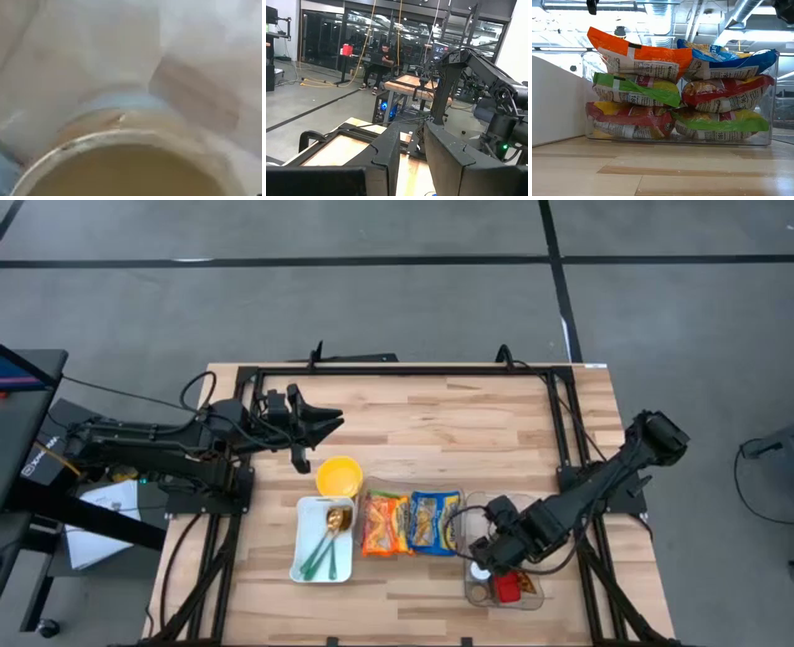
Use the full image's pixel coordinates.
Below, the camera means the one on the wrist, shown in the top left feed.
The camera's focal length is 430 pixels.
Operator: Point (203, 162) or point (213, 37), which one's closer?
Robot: point (203, 162)
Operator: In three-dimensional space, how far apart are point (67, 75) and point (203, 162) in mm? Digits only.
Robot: 117
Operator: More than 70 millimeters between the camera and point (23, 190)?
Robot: Yes
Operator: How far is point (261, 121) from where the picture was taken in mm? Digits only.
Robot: 206
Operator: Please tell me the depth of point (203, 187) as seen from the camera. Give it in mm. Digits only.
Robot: 97
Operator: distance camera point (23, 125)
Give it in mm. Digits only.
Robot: 204
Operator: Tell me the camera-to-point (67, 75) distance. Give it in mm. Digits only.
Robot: 201
